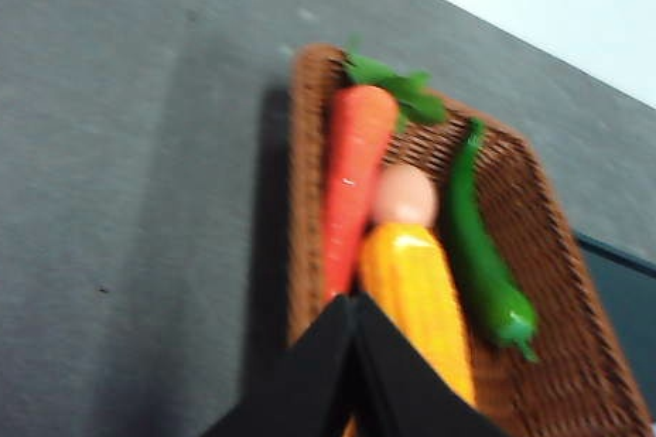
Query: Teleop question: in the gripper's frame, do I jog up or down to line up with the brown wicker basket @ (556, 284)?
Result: down
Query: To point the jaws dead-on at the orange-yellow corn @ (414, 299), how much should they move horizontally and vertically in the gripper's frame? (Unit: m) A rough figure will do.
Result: 0.03m to the right, 0.10m down
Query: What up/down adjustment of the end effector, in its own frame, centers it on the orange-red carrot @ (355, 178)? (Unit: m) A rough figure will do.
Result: 0.07m down
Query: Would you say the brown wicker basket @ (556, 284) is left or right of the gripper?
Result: right
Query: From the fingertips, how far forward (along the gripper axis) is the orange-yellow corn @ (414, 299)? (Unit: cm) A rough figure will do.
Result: 16cm
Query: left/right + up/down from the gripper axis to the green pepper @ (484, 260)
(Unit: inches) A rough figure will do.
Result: 3in to the right, 5in down
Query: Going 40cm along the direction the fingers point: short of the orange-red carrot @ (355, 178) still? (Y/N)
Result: N
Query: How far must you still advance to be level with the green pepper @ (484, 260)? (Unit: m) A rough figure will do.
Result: 0.24m
